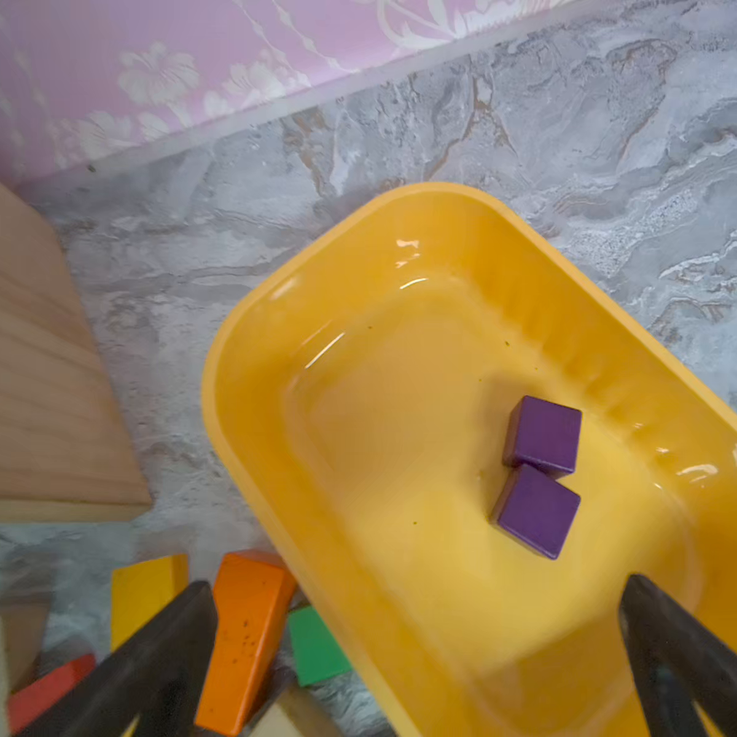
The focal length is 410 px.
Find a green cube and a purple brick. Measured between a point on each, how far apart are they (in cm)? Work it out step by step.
Green cube: at (319, 658), depth ≈ 18.3 cm
Purple brick: at (536, 508), depth ≈ 18.5 cm
Gap across the image ≈ 11.4 cm
Depth gap = 18.5 - 18.3 = 0.2 cm
Distance = √(gap across the image² + depth gap²) = √(11.4² + 0.2²) = 11.4 cm
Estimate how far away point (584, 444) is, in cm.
22.3
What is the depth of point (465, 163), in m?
0.290
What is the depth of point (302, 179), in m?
0.288
